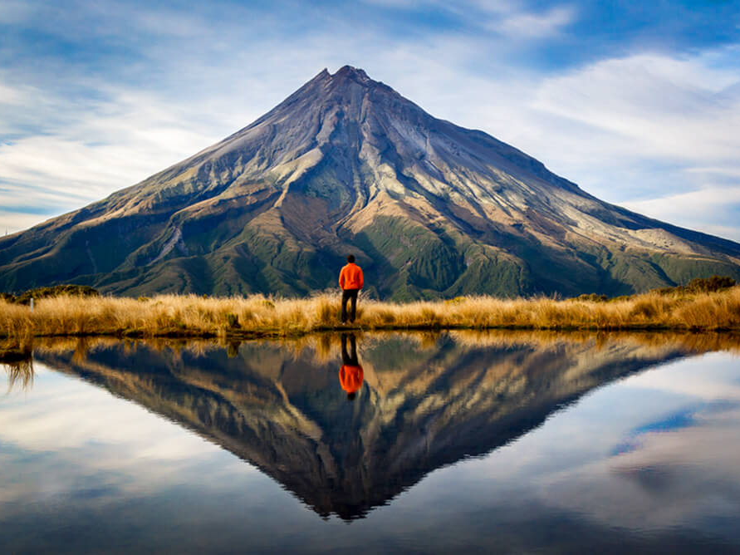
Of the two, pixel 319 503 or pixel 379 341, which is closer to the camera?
pixel 319 503

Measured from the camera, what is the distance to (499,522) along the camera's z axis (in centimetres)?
343

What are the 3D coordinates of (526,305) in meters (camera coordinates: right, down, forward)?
(4.87, 0.87, 19.61)

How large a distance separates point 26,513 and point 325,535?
1.78 metres

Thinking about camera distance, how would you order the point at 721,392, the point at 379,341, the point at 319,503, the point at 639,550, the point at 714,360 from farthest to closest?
1. the point at 379,341
2. the point at 714,360
3. the point at 721,392
4. the point at 319,503
5. the point at 639,550

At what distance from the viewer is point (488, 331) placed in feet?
56.3

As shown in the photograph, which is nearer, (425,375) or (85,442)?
(85,442)

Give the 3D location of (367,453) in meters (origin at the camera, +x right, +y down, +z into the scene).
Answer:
(-0.02, 1.32, 4.69)

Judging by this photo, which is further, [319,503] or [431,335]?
[431,335]

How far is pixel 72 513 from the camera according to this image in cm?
356

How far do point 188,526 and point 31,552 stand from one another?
76 centimetres

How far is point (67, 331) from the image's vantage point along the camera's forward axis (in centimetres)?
1515

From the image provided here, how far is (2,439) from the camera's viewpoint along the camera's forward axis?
5.18 metres

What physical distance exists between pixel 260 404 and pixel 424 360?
414 cm

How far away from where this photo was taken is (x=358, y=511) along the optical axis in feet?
11.8

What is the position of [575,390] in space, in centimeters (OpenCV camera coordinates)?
(249, 137, 765)

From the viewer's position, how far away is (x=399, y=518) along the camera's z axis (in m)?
3.48

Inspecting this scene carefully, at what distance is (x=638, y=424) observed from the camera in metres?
5.86

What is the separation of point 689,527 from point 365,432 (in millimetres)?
2582

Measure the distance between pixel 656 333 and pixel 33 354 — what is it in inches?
571

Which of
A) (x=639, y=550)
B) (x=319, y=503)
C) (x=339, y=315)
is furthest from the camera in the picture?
(x=339, y=315)

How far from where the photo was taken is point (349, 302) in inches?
735

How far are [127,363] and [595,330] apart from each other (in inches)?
510
